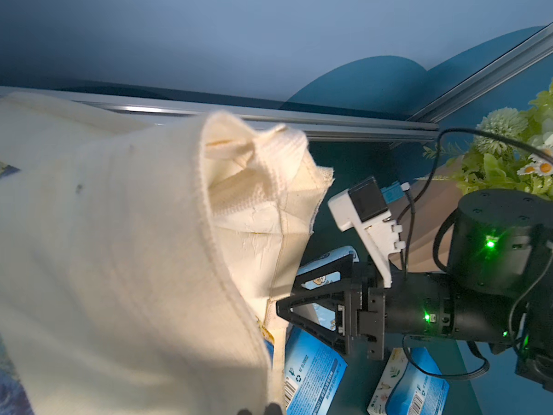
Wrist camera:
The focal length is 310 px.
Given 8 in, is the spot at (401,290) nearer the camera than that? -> No
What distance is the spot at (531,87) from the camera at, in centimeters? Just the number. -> 63.3
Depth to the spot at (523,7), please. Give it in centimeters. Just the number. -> 49.9
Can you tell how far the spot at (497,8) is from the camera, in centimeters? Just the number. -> 47.7
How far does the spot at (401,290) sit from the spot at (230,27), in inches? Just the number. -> 11.5
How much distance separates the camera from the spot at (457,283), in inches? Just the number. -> 10.8
